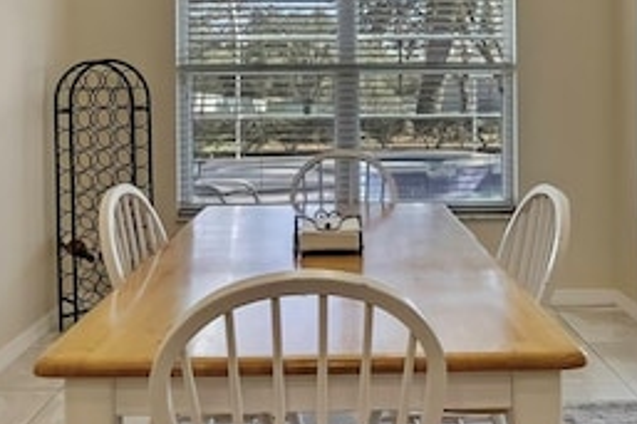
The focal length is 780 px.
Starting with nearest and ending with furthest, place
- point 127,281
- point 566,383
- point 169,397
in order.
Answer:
1. point 169,397
2. point 127,281
3. point 566,383

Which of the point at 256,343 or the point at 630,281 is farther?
the point at 630,281

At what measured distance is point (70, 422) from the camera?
4.63 feet

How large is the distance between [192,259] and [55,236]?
6.74 ft

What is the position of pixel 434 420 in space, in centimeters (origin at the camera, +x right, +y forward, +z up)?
(18, 125, -31)

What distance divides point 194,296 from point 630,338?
251cm

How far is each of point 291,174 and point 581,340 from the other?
62.5 inches

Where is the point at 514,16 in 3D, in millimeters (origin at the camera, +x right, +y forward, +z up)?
(1002, 3841, 1003)

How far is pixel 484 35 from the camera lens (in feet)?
12.7

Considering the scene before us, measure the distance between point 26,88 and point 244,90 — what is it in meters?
1.03

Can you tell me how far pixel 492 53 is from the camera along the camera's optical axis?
3895mm

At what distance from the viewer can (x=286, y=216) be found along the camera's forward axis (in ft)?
8.80

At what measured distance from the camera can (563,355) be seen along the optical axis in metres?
1.34

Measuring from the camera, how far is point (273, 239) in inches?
90.6

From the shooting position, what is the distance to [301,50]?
12.9ft

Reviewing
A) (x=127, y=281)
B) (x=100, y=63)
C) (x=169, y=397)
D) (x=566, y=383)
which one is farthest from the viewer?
(x=100, y=63)

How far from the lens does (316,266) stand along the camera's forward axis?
1.99 m

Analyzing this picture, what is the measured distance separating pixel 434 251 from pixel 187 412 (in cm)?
95

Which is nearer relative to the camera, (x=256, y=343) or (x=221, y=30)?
(x=256, y=343)

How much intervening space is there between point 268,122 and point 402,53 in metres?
0.77

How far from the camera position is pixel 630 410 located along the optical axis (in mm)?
2805

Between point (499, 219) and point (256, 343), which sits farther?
point (499, 219)

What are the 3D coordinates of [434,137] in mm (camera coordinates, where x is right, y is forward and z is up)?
(604, 3977, 392)
